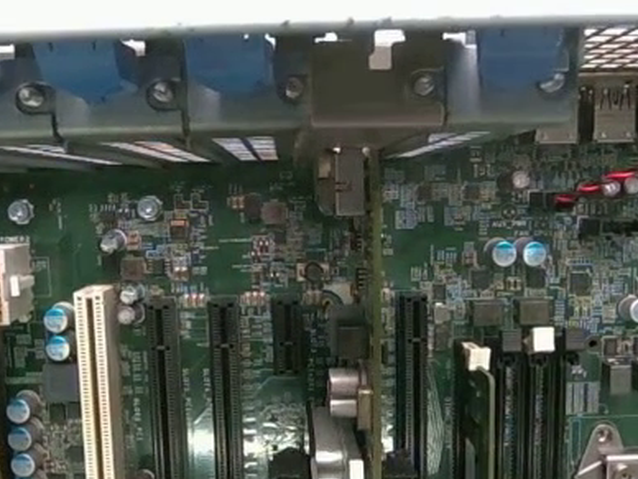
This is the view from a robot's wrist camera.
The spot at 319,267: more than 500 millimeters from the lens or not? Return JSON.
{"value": false}

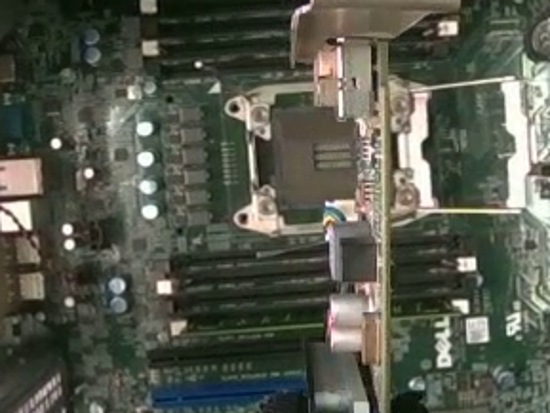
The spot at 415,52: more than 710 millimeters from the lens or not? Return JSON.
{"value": false}

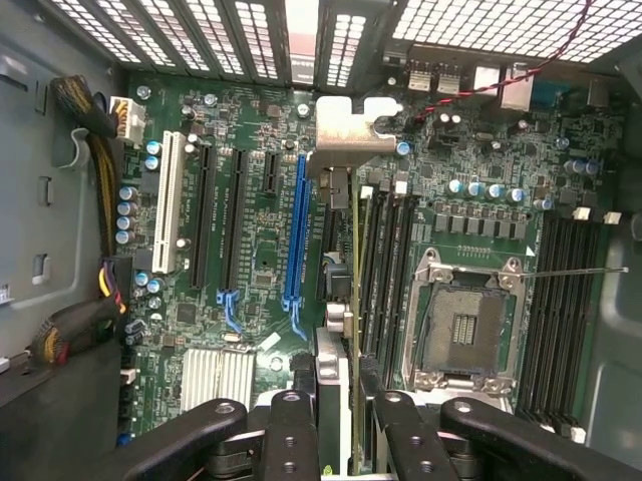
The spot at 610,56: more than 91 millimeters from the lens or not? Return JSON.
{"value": true}

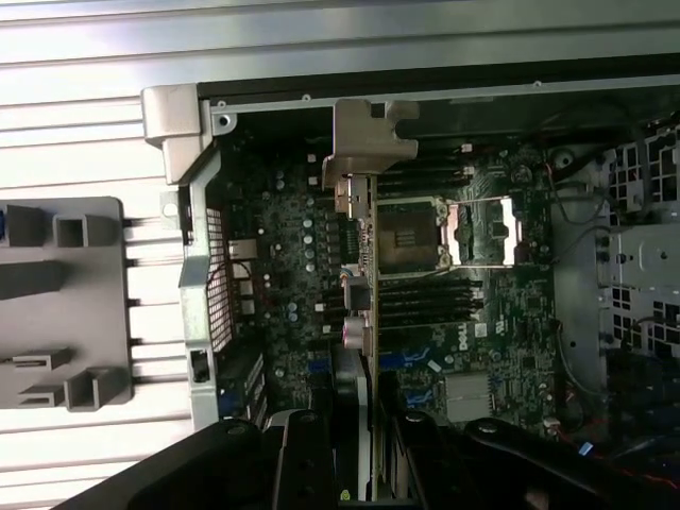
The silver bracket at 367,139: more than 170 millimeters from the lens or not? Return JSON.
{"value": false}

